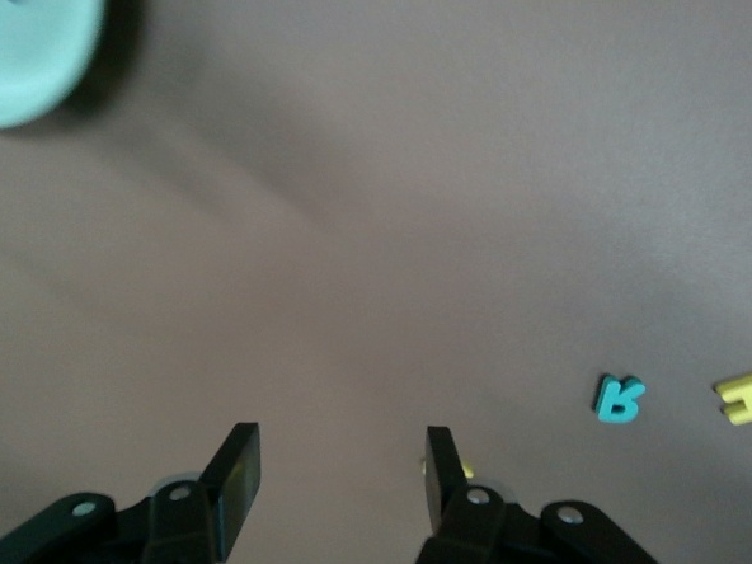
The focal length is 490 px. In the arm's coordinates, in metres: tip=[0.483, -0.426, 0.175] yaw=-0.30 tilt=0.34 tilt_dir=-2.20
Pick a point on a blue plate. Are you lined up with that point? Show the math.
Blue plate: pixel (31, 34)
Where the gripper would land: (386, 265)
Error right in the image: about -0.204 m
Error up in the image: about 0.142 m
Image right, in the arm's axes = (cos(yaw), sin(yaw)) = (cos(-0.30), sin(-0.30)) = (0.955, -0.296)
Image up, in the arm's axes = (-sin(yaw), cos(yaw)) = (0.296, 0.955)
Move = error right * image right + error up * image up = -0.204 * (0.955, -0.296) + 0.142 * (0.296, 0.955) = (-0.153, 0.196) m
Goal = tip + move = (0.483, -0.426) + (-0.153, 0.196) = (0.330, -0.230) m
Length of the move = sqrt((-0.153)^2 + 0.196^2) = 0.249 m
Lined up (within 0.02 m)? 0.249 >= 0.02, so no
